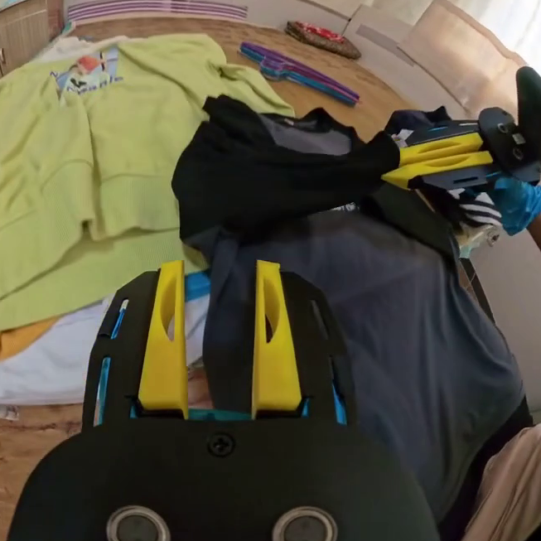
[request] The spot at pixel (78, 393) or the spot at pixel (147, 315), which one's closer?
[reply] spot at pixel (147, 315)
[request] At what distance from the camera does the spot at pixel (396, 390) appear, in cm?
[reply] 21.0
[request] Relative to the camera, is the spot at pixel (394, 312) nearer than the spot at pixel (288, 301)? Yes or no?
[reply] no
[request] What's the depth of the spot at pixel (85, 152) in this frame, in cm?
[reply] 15.3
